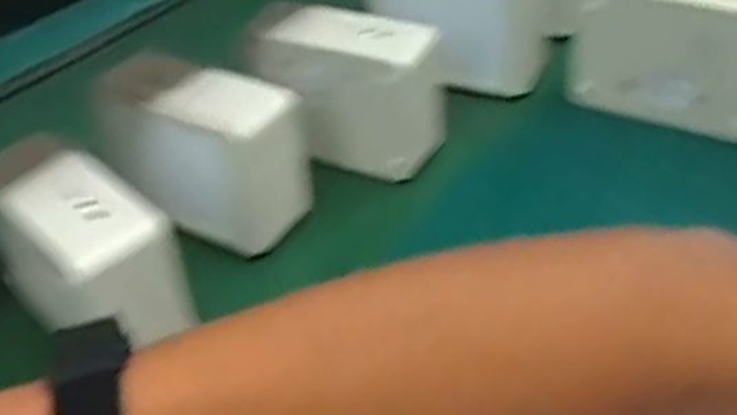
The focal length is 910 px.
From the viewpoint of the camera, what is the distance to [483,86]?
727 millimetres

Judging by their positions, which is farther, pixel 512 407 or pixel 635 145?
pixel 635 145

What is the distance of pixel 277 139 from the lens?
0.561 meters

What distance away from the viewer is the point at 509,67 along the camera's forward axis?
0.724 meters

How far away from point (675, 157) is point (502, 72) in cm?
14.7

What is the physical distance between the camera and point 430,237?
68.9 centimetres

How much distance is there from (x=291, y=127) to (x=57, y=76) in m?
0.324

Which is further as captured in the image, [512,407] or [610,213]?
[610,213]

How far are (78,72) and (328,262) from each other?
31.5 centimetres

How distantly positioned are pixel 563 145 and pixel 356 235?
17.2 centimetres

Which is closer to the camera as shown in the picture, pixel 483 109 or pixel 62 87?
pixel 483 109

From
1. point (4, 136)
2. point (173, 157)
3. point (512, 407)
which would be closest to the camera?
point (512, 407)

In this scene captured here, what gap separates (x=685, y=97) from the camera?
0.643m

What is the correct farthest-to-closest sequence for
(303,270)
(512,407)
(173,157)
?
(303,270)
(173,157)
(512,407)

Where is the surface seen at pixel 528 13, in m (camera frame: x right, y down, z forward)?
(0.134, -0.163, 0.760)

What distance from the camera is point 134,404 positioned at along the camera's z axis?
0.255 meters

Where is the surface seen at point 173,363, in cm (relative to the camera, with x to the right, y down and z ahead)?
(-5.5, 4.4, 25.7)

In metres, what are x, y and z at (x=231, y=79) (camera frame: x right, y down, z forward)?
(-0.088, -0.082, 0.577)

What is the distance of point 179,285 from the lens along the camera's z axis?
1.648ft

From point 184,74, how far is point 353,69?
11.4cm

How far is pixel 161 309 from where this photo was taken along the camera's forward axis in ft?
1.609

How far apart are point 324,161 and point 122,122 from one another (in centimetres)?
15.5

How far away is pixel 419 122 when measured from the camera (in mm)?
630
